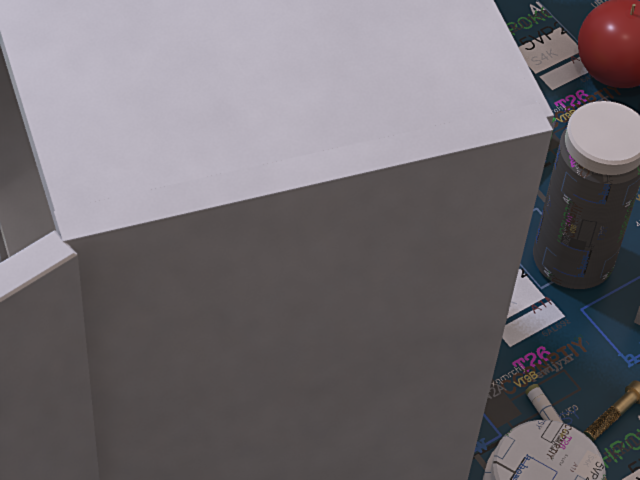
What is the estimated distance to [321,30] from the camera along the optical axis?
2.329 ft

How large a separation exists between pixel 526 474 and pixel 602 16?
18.11 inches

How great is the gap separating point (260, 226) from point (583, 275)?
0.672 m

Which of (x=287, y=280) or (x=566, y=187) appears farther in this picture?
(x=566, y=187)

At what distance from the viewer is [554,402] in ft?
4.166

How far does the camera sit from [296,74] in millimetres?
695

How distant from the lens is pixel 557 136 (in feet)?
4.652

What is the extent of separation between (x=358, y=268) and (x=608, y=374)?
60.6 centimetres

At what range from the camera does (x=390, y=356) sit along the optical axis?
78.2 cm

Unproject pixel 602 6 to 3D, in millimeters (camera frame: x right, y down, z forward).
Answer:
(226, -186, 1424)

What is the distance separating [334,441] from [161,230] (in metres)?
0.209

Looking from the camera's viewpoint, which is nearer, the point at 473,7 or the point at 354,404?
the point at 473,7

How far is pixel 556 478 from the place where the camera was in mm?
1099

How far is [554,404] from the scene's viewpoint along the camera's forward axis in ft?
4.163

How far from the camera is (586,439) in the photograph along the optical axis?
1.117m

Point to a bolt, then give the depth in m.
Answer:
(615, 411), 1.254 m

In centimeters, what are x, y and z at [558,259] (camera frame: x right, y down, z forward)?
(17.4, 1.4, 130.3)

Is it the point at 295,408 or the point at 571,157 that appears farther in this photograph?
the point at 571,157
